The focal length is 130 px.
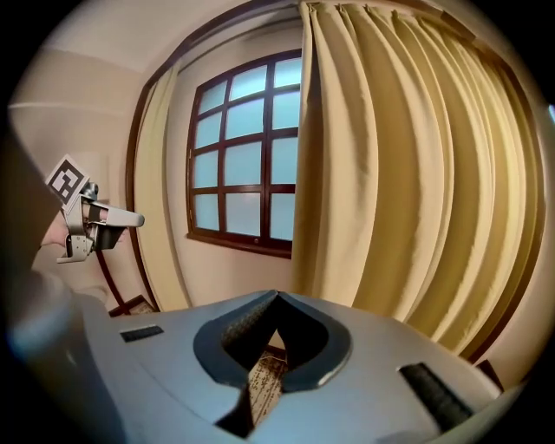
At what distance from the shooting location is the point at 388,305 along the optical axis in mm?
318

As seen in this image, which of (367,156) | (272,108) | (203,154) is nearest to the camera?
(367,156)

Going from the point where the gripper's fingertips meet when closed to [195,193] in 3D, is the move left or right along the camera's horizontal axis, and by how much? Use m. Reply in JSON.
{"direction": "left", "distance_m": 0.524}

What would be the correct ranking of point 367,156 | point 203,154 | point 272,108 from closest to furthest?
point 367,156, point 272,108, point 203,154

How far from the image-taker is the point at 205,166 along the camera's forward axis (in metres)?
0.68

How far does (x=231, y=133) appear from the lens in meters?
0.59

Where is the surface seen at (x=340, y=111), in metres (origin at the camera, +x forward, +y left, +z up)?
(0.262, -0.159, 0.293)

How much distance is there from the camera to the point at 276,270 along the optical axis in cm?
62.6

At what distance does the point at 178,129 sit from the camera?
2.226 feet

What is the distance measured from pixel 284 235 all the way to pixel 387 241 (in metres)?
0.40

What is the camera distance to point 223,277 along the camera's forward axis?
0.77m

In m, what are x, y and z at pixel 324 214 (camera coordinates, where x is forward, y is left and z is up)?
(0.339, -0.121, 0.023)

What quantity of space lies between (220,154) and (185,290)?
1119mm

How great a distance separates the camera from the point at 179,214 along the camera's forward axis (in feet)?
2.64

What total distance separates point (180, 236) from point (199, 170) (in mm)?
514

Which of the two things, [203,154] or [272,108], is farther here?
[203,154]

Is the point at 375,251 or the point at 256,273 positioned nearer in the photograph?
the point at 375,251

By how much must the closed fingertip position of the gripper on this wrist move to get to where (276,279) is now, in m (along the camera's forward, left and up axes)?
(0.532, 0.010, -0.237)

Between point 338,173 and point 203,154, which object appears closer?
point 338,173

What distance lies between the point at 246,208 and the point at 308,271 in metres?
0.41

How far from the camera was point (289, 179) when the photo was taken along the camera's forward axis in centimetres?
53.8

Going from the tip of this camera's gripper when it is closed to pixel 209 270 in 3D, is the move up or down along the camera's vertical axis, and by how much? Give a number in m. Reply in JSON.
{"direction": "down", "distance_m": 0.269}

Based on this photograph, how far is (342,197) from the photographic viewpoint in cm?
30.6

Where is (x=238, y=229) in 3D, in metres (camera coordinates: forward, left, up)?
(0.678, 0.221, -0.033)

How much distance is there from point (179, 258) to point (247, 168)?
0.91m

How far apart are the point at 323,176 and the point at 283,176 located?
25.3 centimetres

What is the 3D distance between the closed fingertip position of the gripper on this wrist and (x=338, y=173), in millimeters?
304
